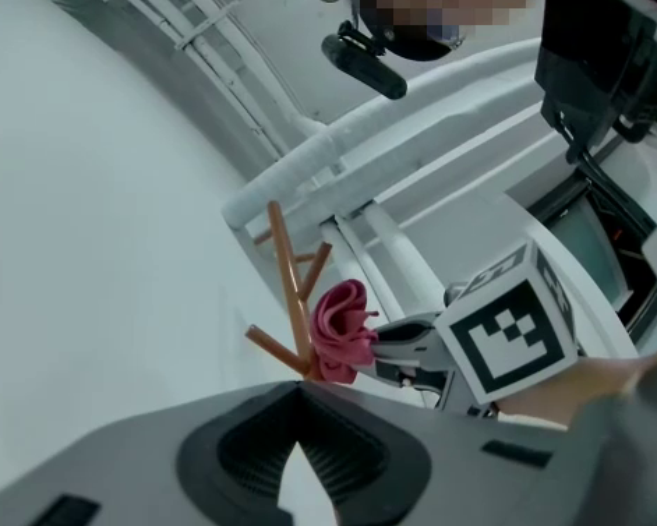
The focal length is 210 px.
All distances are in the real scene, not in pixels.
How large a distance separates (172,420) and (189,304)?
0.401 metres

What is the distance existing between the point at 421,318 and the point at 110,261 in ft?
1.512

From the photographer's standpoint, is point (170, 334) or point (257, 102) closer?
point (170, 334)

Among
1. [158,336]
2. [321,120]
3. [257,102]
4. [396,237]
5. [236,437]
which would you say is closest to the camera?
[236,437]

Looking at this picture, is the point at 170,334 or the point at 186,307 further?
the point at 186,307

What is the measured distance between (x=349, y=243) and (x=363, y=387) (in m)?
0.534

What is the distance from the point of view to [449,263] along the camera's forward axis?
817 millimetres

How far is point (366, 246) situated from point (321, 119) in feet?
4.553

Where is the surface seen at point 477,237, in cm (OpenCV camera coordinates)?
(62.5, -11.1, 81.2)

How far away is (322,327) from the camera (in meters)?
0.189

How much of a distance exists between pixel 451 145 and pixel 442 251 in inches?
16.99

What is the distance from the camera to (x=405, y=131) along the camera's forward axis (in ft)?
2.573

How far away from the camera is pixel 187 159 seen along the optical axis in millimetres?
656

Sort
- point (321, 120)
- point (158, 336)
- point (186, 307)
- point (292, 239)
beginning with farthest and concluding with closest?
1. point (321, 120)
2. point (292, 239)
3. point (186, 307)
4. point (158, 336)

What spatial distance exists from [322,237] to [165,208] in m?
0.622

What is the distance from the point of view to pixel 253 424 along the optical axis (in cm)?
6.1

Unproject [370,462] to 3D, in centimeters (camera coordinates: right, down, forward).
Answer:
(1.7, 6.6, 5.3)

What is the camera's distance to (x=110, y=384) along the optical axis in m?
0.158

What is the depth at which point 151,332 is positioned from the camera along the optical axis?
0.857 feet

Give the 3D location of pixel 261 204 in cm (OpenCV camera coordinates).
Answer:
(-23.4, -21.4, 71.6)

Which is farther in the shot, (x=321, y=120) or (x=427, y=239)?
(x=321, y=120)

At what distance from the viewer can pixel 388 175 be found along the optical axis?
30.36 inches

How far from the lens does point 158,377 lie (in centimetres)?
23.1
